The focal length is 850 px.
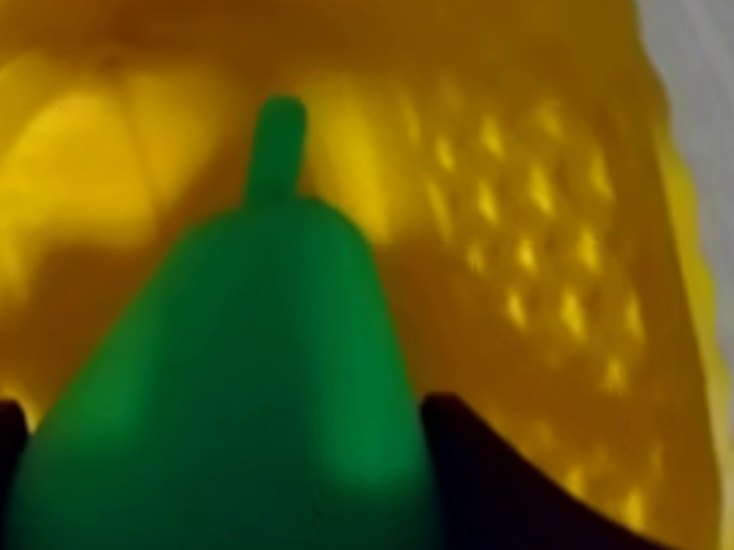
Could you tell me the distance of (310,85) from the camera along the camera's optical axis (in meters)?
0.20

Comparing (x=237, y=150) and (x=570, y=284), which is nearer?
(x=570, y=284)

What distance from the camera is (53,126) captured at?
0.658 ft

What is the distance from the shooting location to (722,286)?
0.25 m

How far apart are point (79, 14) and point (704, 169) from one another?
18.7 centimetres

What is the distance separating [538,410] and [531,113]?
0.07 m

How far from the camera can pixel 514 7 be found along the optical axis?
6.30 inches

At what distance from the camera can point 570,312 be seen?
182 millimetres

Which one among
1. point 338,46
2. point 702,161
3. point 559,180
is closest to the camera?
point 559,180

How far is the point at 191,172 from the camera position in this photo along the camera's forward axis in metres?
0.21

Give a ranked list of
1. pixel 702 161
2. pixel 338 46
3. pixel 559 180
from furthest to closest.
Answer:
pixel 702 161 → pixel 338 46 → pixel 559 180

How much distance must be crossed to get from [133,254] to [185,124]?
0.04m

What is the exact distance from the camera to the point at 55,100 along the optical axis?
19.9cm

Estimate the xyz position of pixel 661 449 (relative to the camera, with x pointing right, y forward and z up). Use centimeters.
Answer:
(6.1, 16.4, -3.6)

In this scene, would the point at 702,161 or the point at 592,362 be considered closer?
the point at 592,362

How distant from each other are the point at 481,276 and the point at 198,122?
8.0cm

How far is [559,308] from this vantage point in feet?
0.61

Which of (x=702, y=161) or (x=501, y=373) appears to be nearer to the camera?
(x=501, y=373)

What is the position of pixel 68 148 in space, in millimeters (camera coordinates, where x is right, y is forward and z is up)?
(-76, 203, 32)

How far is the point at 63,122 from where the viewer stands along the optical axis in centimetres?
20.1

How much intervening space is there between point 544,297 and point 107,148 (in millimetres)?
114

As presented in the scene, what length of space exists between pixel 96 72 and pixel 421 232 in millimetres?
91

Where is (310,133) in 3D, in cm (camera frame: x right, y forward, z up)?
(-1.4, 21.0, 3.6)
